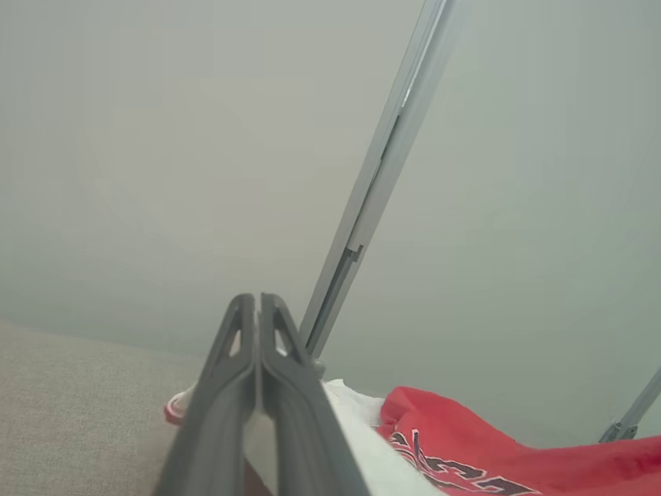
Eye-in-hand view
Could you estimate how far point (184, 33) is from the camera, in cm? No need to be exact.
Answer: The camera is 55 cm from point (184, 33).
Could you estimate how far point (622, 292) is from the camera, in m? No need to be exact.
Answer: Estimated at 0.98 m.
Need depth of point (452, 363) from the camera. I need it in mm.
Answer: Depth: 913 mm.
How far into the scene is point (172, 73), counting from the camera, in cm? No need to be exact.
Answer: Estimated at 56 cm.
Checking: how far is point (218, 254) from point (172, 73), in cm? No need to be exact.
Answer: Just about 29 cm.
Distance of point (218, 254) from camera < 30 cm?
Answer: no
